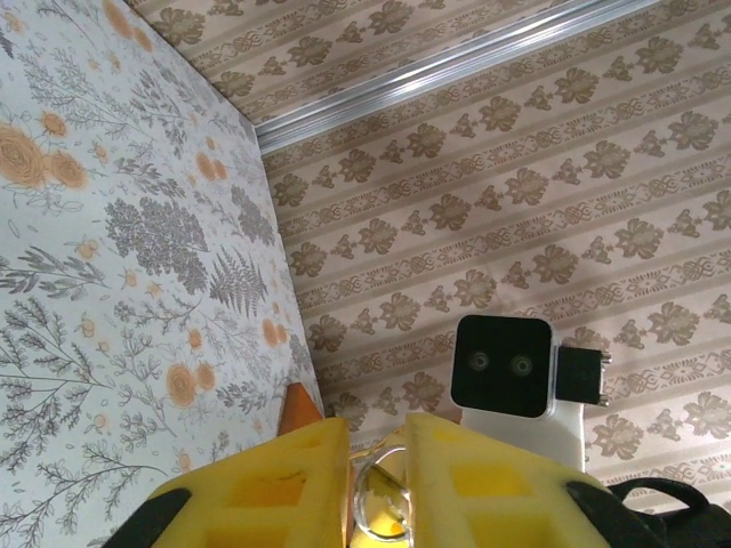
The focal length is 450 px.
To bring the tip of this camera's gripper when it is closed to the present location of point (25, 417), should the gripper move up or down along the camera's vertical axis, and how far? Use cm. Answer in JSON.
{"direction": "down", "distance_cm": 5.0}

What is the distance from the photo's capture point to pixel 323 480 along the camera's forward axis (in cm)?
6.6

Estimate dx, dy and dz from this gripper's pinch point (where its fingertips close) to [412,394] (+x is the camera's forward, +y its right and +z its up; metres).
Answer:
(0.655, 0.071, -0.167)

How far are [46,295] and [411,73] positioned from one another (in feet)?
2.284

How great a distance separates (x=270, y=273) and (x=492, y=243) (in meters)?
0.373

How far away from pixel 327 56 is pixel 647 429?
0.771m

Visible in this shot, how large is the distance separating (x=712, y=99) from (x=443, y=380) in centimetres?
63.0

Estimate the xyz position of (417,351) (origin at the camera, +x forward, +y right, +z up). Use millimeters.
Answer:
(758, 82, -130)

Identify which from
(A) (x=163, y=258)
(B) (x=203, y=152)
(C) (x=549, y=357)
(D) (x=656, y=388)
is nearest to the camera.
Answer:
(C) (x=549, y=357)

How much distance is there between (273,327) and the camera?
63.8cm

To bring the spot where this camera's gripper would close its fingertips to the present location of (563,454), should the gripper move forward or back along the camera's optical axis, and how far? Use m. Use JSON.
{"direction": "forward", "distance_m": 0.089}

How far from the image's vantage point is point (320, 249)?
32.38 inches

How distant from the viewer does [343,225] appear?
2.689ft

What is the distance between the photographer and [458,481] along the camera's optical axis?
7.1cm

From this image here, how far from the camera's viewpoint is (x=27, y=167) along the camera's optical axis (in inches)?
12.43

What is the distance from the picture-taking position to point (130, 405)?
0.340 metres

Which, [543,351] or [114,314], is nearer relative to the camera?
[543,351]

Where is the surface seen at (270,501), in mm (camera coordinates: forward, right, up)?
(73, -16, -38)

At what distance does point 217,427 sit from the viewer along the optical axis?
1.434 ft

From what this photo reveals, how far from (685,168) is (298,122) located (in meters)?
0.665

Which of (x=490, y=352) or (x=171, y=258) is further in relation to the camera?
(x=171, y=258)

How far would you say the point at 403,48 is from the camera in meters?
0.754

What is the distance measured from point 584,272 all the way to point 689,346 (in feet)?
0.611

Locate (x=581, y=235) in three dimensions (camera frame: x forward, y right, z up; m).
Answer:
(0.728, 0.349, 0.064)

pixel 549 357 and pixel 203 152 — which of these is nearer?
pixel 549 357

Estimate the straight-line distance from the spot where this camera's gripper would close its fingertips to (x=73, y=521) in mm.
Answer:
279

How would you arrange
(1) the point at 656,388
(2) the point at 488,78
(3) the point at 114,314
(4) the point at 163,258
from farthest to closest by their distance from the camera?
1. (2) the point at 488,78
2. (1) the point at 656,388
3. (4) the point at 163,258
4. (3) the point at 114,314
